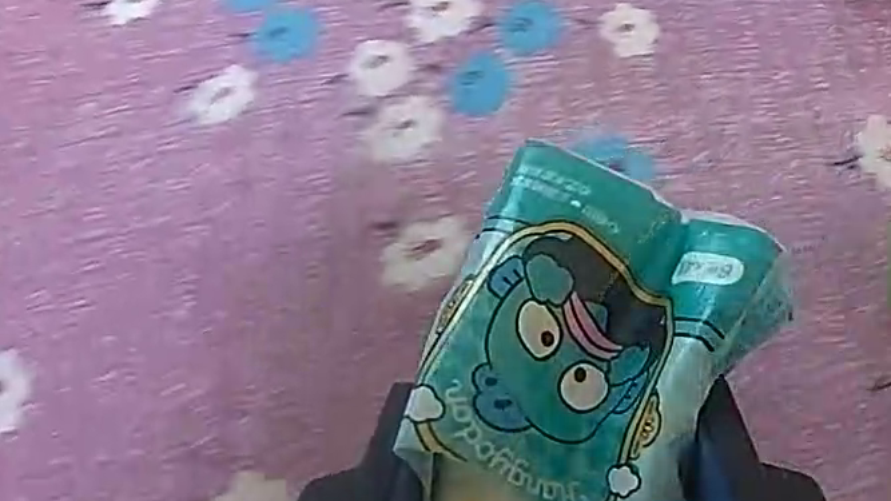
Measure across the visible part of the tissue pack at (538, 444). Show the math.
Actual span: about 3.9 cm
Opposite edges: (407, 401), (684, 492)
Span in the image = sqrt((684 - 407)^2 + (492 - 401)^2) = 292 px
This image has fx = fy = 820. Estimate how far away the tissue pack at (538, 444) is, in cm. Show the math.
Distance = focal length * actual span / span in the image = 820 * 3.9 / 292 = 11.0 cm
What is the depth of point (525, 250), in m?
0.117
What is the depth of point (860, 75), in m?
0.240
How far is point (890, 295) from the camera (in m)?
0.197
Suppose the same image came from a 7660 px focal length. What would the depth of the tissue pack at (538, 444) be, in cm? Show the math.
Distance = focal length * actual span / span in the image = 7660 * 3.9 / 292 = 102.3 cm
